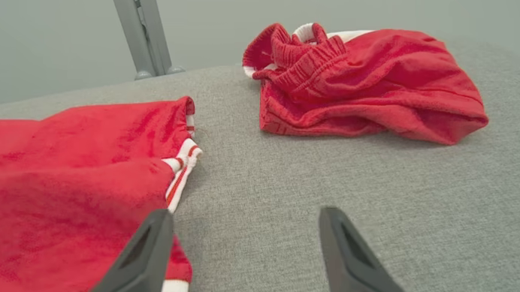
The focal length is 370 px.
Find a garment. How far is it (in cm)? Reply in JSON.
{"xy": [354, 82], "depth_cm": 25.3}
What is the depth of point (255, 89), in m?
0.348
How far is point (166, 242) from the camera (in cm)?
10.0
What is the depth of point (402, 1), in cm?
71.1
